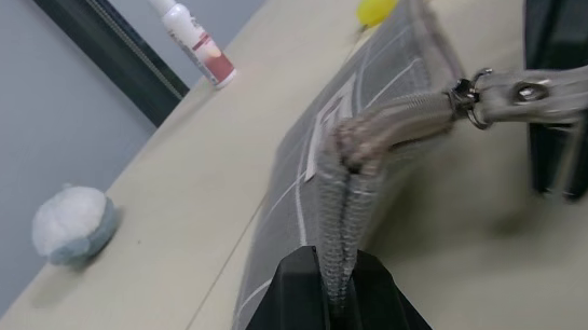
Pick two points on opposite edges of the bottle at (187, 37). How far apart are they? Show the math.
Physical span ≈ 3.7 cm
Endpoints: (179, 45), (201, 26)
Span in pixels = sqrt((201 - 179)^2 + (45 - 26)^2) = 29 px
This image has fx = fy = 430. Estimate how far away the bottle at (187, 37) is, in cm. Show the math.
Distance = focal length * physical span / span in pixels = 430 * 3.7 / 29 = 54.9 cm
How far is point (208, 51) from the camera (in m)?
0.54
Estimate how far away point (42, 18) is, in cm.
82.6
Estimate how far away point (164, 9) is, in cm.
51.3
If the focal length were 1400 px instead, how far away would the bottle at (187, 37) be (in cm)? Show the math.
Distance = focal length * physical span / span in pixels = 1400 * 3.7 / 29 = 178.6 cm
